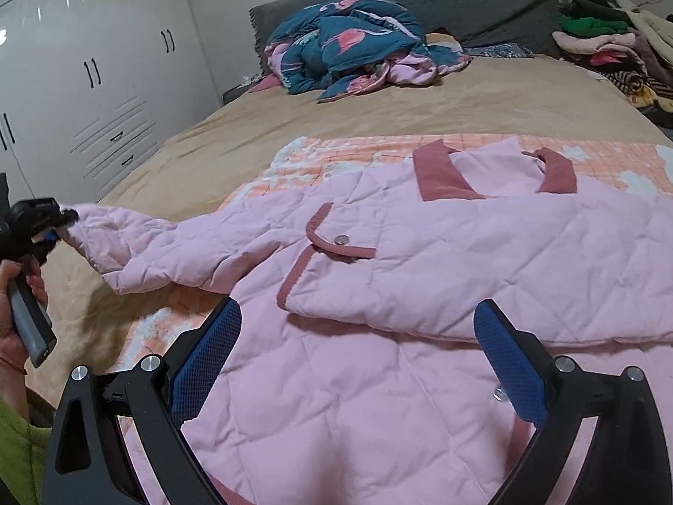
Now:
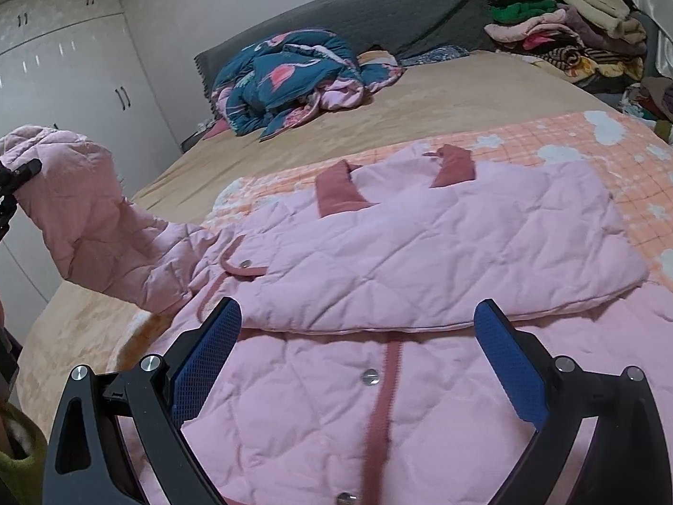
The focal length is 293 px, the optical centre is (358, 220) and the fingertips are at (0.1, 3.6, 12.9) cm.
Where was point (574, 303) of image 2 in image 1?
[672, 333]
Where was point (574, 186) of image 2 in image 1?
[670, 222]
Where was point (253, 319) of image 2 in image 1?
[367, 315]
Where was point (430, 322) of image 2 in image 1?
[571, 338]
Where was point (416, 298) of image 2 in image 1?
[561, 312]
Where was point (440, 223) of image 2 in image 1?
[567, 233]
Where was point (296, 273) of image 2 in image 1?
[420, 263]
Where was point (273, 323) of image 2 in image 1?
[393, 322]
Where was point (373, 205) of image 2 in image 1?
[487, 198]
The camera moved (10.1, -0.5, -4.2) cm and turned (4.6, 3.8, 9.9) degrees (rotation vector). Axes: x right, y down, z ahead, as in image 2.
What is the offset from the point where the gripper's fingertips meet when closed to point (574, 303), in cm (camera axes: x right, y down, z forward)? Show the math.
In image 1: (672, 333)
Lens distortion: too large to triangulate
Depth: about 16.9 cm
Right of the camera: about 16.3 cm
Down from the camera: about 6.2 cm
From the fingertips = (right, down, depth) - fingertips = (16.3, 6.2, 16.9) - (0.1, 3.6, 12.9) = (16.2, 2.6, 4.0) cm
If I closed now, would that point be between the fingertips? no
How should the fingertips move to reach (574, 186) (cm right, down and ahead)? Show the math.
In image 1: (670, 222)
Lens distortion: too large to triangulate
Depth: about 24.5 cm
Right of the camera: about 22.7 cm
Down from the camera: about -3.6 cm
From the fingertips = (right, down, depth) - fingertips = (22.7, -3.6, 24.5) - (0.1, 3.6, 12.9) = (22.6, -7.2, 11.6) cm
If I closed now, would that point be between the fingertips? no
